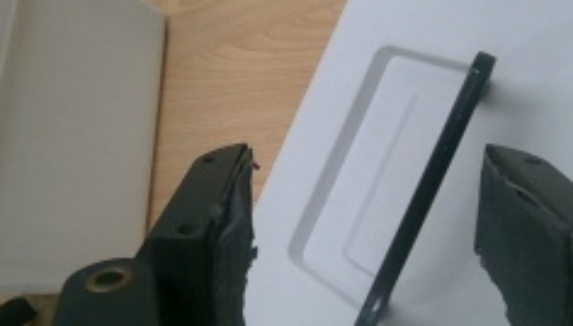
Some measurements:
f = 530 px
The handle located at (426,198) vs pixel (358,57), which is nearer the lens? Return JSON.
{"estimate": "handle located at (426,198)"}
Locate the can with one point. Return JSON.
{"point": null}
